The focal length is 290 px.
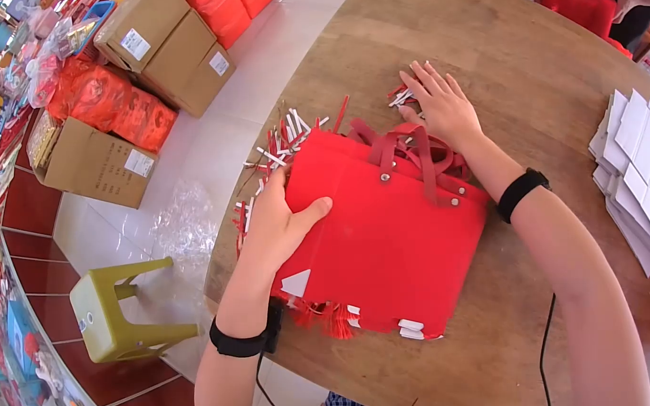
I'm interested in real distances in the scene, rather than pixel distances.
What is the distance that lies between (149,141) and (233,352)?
1.369 meters

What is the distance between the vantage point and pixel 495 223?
12.64 inches

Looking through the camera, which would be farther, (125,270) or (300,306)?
(125,270)

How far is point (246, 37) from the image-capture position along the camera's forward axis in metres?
1.402

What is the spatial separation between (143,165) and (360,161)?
1367mm

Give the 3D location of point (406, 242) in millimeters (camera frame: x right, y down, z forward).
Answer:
(90, 44, 315)

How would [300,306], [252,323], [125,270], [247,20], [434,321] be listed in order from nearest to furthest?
[252,323] → [434,321] → [300,306] → [125,270] → [247,20]

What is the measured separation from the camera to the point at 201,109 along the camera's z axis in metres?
1.319

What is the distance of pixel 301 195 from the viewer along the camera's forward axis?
318mm

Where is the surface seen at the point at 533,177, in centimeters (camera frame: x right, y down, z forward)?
(21.9, -2.9, 25.2)

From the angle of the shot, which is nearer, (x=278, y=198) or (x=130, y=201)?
(x=278, y=198)

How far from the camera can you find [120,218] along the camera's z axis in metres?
2.700

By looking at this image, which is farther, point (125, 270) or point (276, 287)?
point (125, 270)

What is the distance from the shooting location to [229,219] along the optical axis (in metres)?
0.406

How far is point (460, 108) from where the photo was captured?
1.102 ft

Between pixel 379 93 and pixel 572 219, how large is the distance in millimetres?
303

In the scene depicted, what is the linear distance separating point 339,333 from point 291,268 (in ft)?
0.352

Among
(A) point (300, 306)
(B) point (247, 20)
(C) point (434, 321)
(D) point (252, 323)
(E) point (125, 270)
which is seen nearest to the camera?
(D) point (252, 323)

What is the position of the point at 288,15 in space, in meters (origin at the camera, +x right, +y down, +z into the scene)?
(-0.261, -1.162, 1.545)

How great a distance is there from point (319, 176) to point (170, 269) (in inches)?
47.56

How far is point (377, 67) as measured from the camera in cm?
40.7

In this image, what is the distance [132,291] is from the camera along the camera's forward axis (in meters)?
1.239

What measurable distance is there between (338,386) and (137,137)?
137.6 centimetres
